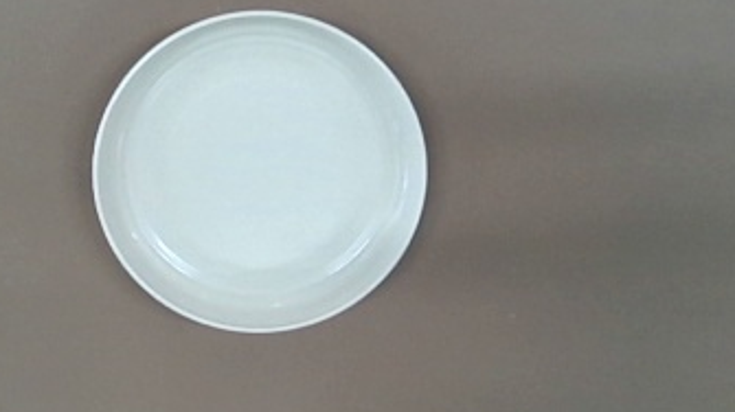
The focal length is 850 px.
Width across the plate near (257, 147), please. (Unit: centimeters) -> Around 19.8cm across.
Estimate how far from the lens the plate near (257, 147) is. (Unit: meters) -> About 0.519m.
